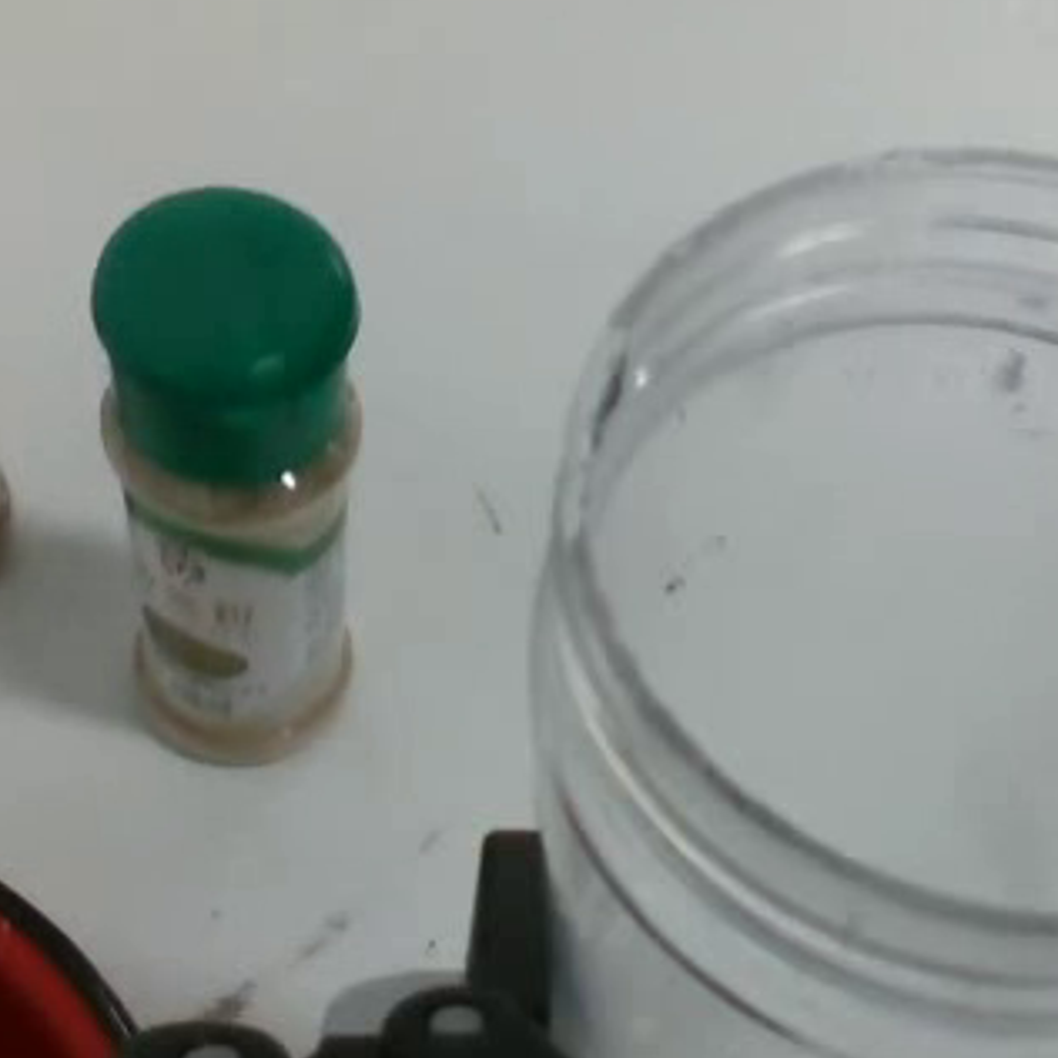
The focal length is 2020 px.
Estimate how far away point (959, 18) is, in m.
0.479
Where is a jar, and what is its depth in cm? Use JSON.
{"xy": [225, 292], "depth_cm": 27.5}
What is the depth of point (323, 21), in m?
0.460
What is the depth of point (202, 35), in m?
0.455
